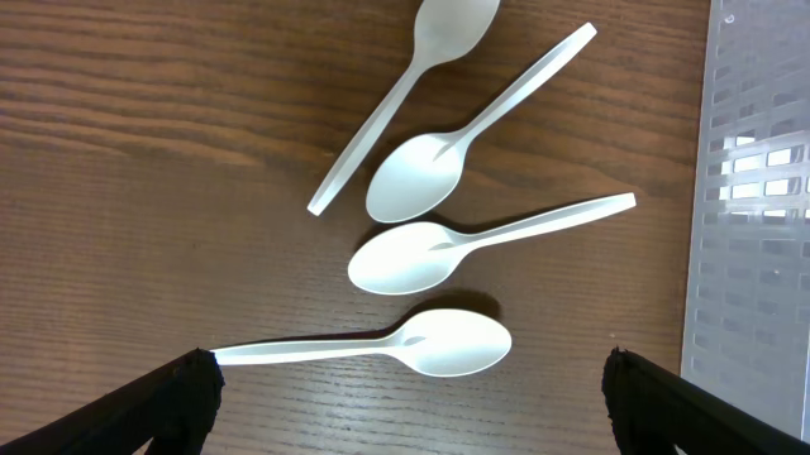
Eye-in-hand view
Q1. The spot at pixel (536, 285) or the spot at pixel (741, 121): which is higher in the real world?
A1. The spot at pixel (741, 121).

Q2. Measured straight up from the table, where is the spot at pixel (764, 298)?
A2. Roughly 5.8 cm.

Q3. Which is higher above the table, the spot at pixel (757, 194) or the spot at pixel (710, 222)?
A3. The spot at pixel (757, 194).

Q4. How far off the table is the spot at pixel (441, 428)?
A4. Roughly 0.0 cm.

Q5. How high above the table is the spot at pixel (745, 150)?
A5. Roughly 3.7 cm.

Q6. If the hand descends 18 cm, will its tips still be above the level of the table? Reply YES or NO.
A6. NO.

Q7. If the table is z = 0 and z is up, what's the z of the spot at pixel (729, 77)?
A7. Roughly 2.1 cm.

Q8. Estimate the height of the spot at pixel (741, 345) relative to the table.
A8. Roughly 4.6 cm.

